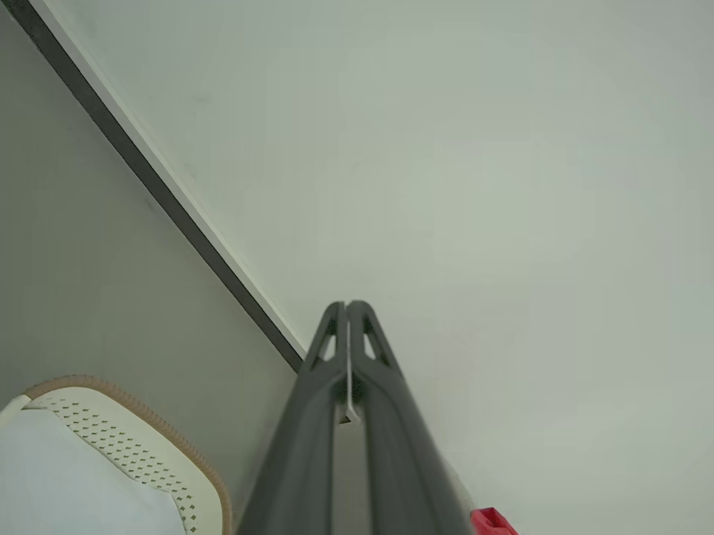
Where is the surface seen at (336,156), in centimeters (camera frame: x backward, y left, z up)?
(-62.1, 3.5, 18.7)

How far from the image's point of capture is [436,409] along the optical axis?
940mm

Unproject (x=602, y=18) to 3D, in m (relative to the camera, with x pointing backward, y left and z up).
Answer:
(-0.491, -0.325, 0.331)

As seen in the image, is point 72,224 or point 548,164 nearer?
point 72,224

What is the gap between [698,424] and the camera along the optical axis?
862mm

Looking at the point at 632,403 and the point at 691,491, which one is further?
the point at 691,491

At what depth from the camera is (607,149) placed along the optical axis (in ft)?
1.893

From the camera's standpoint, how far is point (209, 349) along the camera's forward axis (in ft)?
2.253

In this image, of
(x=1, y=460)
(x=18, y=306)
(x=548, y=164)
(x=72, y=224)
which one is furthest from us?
(x=548, y=164)

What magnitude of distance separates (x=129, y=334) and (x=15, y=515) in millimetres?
273

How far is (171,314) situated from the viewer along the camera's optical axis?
63.4 cm

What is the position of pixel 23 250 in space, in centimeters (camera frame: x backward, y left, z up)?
(-44.7, 44.0, 2.4)

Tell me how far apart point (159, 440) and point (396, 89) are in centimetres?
57.1

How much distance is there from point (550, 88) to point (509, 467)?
0.994m

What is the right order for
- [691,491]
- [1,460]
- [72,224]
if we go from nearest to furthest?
1. [1,460]
2. [72,224]
3. [691,491]

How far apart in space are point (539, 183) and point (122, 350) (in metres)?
0.714

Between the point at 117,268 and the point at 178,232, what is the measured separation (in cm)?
17.0

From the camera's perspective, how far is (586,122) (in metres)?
0.560

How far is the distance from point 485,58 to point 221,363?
688 millimetres

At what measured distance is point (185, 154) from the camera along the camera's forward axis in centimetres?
64.1

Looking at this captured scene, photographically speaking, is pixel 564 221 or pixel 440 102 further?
pixel 564 221

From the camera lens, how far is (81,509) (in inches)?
14.31

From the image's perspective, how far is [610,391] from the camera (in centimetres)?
83.8
